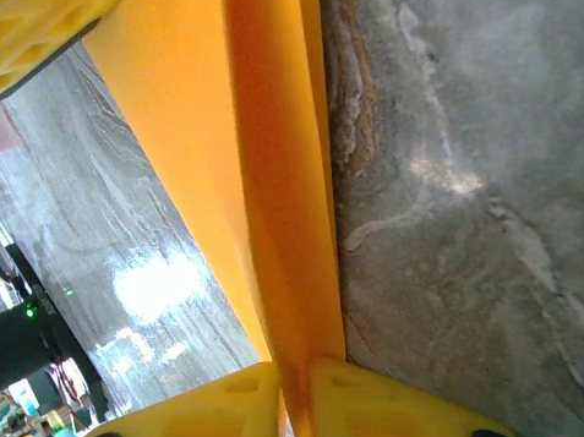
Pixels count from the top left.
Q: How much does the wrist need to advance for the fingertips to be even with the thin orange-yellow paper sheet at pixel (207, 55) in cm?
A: 0.8 cm
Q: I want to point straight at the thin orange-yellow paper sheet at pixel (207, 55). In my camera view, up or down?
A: up
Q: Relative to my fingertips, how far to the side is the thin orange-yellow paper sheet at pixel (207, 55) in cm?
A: left by 1.5 cm
